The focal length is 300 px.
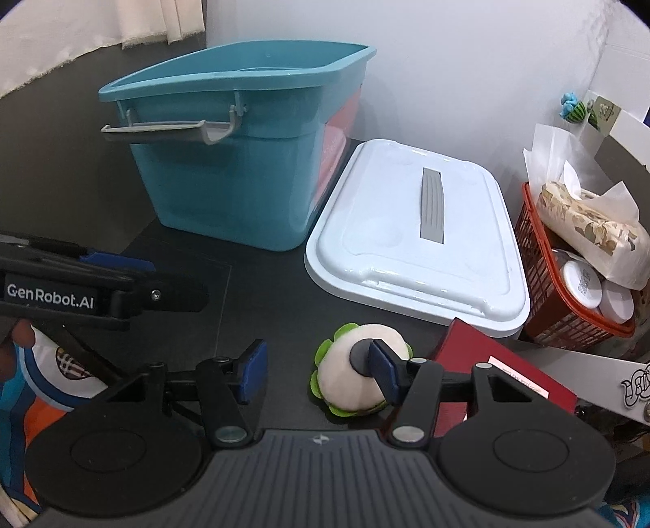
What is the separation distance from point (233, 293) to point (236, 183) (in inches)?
3.28

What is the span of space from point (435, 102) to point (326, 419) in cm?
43.5

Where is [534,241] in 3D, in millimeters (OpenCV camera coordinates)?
(233, -36, 267)

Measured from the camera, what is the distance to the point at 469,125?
37.7 cm

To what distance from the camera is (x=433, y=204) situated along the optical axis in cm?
28.5

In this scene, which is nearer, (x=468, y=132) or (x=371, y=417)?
(x=371, y=417)

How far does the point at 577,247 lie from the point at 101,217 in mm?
468

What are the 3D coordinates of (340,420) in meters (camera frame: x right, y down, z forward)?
(0.012, 0.089, 0.168)

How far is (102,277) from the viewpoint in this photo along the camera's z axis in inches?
3.16

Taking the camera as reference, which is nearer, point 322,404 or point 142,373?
point 142,373

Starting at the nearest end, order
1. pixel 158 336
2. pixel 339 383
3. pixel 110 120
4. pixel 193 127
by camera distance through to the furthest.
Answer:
pixel 193 127 < pixel 339 383 < pixel 158 336 < pixel 110 120

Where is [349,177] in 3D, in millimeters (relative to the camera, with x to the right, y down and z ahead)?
(31, -103, 309)

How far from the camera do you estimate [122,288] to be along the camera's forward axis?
0.09 meters

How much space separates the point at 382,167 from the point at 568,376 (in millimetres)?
300

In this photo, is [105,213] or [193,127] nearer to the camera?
[193,127]

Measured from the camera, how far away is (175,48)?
28.6cm

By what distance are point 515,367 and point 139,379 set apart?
189 mm

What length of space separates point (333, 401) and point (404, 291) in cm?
10.2

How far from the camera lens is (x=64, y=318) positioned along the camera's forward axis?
71mm

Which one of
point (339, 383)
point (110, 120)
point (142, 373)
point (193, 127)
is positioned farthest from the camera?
point (110, 120)

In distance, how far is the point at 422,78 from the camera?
355 mm

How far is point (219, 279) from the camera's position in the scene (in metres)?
0.23

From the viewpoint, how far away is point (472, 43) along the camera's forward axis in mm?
285
